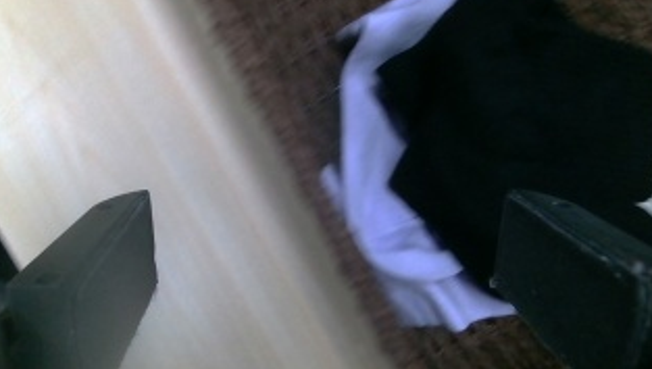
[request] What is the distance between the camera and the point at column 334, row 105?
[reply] 24.4 centimeters
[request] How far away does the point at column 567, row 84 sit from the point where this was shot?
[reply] 19.3 centimeters
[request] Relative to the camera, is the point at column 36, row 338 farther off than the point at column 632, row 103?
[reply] no
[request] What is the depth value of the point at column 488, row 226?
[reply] 19.4 centimeters
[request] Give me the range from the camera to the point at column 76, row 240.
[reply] 7.3 centimeters
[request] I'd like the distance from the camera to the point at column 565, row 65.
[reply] 19.3 centimeters
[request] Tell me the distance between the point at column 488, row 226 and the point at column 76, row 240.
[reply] 16.3 centimeters
